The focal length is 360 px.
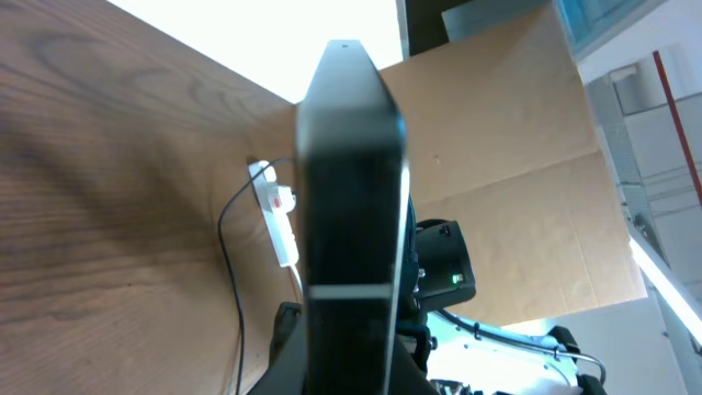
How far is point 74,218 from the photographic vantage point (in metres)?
0.32

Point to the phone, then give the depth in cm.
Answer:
(352, 165), 4.7 cm

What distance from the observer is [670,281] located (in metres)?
2.63

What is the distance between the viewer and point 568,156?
95.4 centimetres

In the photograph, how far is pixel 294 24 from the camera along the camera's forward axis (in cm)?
67.1

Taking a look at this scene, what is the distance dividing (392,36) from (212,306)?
0.73 metres

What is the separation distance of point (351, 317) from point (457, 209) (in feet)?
3.29

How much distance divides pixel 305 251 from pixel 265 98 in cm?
92.3

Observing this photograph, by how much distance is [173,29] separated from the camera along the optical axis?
0.55m

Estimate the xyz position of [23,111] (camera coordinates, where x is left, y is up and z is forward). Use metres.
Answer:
(0.282, 0.074, 0.301)

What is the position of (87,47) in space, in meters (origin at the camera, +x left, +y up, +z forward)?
(0.295, 0.166, 0.390)

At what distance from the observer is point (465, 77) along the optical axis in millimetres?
997

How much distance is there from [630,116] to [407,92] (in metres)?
2.91

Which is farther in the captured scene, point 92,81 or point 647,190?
point 647,190

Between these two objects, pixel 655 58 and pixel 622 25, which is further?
pixel 655 58

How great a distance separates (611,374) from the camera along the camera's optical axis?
10.237 ft

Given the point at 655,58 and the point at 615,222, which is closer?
the point at 615,222

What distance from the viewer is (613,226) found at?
0.94 m
